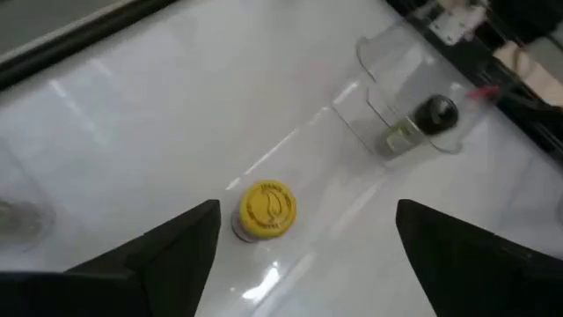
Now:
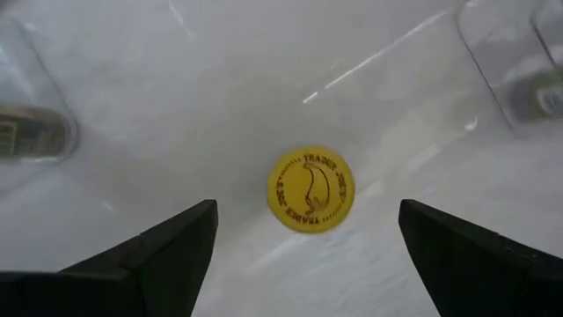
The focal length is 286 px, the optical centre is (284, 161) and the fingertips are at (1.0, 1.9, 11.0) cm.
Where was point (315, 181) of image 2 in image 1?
[270, 200]
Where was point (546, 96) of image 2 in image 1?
[392, 141]
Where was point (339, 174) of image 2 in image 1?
[284, 194]
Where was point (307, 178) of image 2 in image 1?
[265, 199]
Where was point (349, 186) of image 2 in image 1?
[292, 201]
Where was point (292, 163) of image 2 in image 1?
[254, 192]
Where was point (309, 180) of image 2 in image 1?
[267, 200]
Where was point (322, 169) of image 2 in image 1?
[273, 192]
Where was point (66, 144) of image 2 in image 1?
[39, 232]
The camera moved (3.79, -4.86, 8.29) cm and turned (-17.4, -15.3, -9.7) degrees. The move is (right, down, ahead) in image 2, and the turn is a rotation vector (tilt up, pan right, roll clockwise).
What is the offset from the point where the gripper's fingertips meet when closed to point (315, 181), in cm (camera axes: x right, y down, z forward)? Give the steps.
Same point in image 1: (270, 200)
Lens distortion: small
Without the rotation = (270, 200) rotated by (17.4, 15.3, 9.7) degrees = (349, 116)
Parallax in y = 116 − 181 = -65 px
Pixels from centre = 116 − 161 = -45 px
Depth = (focal length × move down − pixels from centre × move ahead) ÷ parallax = (286 × (-4.86) − (-45) × 8.29) ÷ (-65) = (-1389.96 − (-373.05)) ÷ (-65) = -1016.91 ÷ (-65) = 15.6 cm
Right of the camera = (x − centre x) × depth ÷ focal length = (315 − 284) × 15.6 ÷ 286 = 1.7 cm
Down from the camera = (y − centre y) × depth ÷ focal length = (181 − 161) × 15.6 ÷ 286 = 1.1 cm
From the fingertips = (right, down, depth) − fingertips = (1.7, 1.1, 15.6) − (1.0, 1.9, 11.0) = (0.7, -0.8, 4.6) cm
Would closing now pinch that exact spot? no
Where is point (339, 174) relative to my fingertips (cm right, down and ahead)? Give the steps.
Same point in image 1: (284, 194)
Lens distortion: small
Without the rotation = (284, 194) rotated by (17.4, 15.3, 9.7) degrees = (365, 112)
Parallax in y = 112 − 174 = -62 px
Pixels from centre = 112 − 161 = -49 px
Depth = (focal length × move down − pixels from centre × move ahead) ÷ parallax = (286 × (-4.86) − (-49) × 8.29) ÷ (-62) = (-1389.96 − (-406.21)) ÷ (-62) = -983.75 ÷ (-62) = 15.9 cm
Right of the camera = (x − centre x) × depth ÷ focal length = (339 − 284) × 15.9 ÷ 286 = 3.1 cm
Down from the camera = (y − centre y) × depth ÷ focal length = (174 − 161) × 15.9 ÷ 286 = 0.7 cm
From the fingertips = (right, down, depth) − fingertips = (3.1, 0.7, 15.9) − (1.0, 1.9, 11.0) = (2.1, -1.2, 4.9) cm
Would closing now pinch that exact spot? no
